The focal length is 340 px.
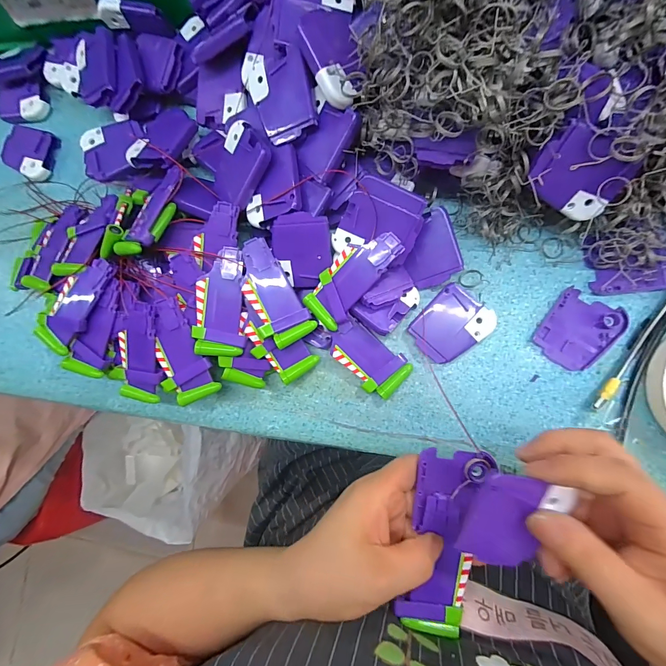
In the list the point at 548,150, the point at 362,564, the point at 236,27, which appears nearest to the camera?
the point at 362,564

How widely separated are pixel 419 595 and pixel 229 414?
20.7cm

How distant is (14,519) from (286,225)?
0.752 m

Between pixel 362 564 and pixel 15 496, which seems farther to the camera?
pixel 15 496

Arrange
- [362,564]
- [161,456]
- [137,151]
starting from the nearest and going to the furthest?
[362,564] → [137,151] → [161,456]

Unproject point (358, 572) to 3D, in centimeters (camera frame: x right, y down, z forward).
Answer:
(1.5, 13.8, 19.6)

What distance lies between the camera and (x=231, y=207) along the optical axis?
0.281 meters

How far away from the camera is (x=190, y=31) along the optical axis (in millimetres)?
320

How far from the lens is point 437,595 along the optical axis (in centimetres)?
23.0

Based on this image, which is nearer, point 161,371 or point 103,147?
point 161,371

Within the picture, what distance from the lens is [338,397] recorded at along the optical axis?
0.309 metres

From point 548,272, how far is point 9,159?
0.552 metres

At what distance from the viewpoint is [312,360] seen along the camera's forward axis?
301 mm

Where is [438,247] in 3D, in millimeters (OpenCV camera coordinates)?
(88, -72, 283)

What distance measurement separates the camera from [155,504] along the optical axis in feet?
2.308

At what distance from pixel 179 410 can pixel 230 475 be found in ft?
1.552

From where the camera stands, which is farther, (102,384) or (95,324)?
(102,384)

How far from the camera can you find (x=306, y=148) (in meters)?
0.275

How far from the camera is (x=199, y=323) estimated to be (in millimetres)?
282

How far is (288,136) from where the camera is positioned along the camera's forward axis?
270mm

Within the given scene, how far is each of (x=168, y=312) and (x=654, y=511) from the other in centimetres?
32.9

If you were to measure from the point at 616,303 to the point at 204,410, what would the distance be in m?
0.371

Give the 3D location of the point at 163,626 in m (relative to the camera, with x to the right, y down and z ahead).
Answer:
(-0.122, 0.211, 0.245)
